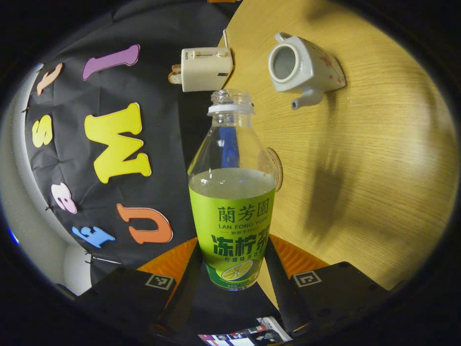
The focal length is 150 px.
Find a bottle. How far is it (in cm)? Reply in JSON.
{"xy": [232, 183], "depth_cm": 8.0}
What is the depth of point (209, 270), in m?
0.108
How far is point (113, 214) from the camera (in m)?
0.593
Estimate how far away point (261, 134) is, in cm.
35.9
